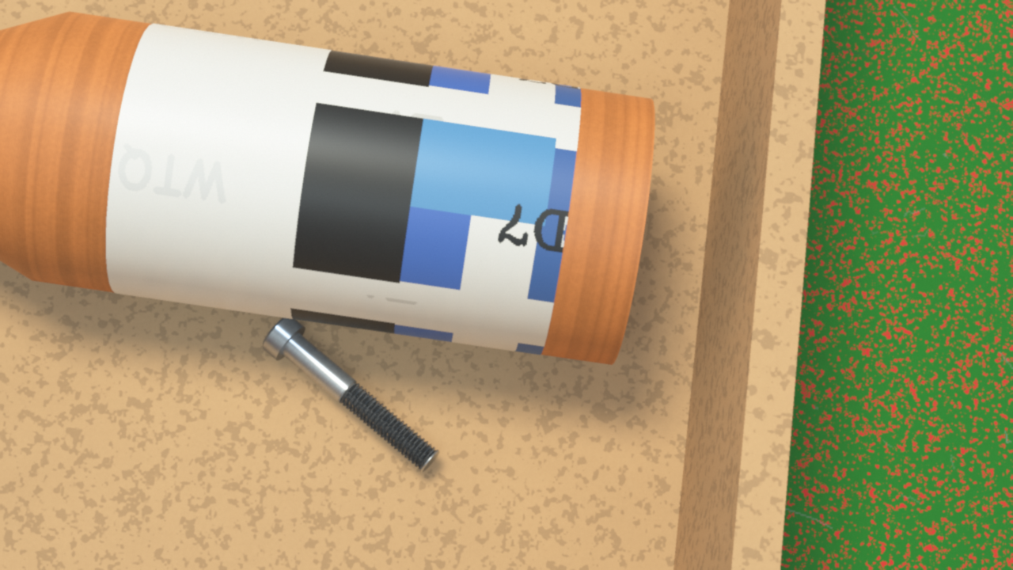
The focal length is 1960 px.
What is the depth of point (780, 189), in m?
0.366
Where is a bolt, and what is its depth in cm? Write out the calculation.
Pixel: (347, 390)
Edge pixels: (272, 328), (432, 461)
Span in pixels = √((432 − 272)² + (461 − 328)²) = 208 px
Real span ≈ 4.4 cm
Depth = focal length × real span / span in pixels = 1960 × 4.4 / 208 = 41.5 cm
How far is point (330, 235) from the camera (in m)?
0.380
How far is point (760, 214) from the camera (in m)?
0.366
